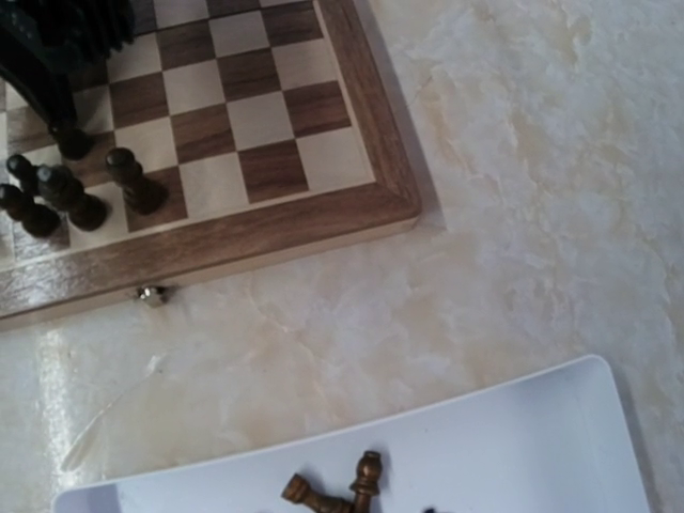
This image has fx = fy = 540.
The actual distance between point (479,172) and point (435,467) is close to 6.5 inches.
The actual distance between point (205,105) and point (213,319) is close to 4.4 inches.
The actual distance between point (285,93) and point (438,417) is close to 7.3 inches.
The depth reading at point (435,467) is 10.2 inches.
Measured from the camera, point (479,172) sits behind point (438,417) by 1.6 inches.
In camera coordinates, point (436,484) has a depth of 10.1 inches.
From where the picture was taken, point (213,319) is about 10.8 inches away.
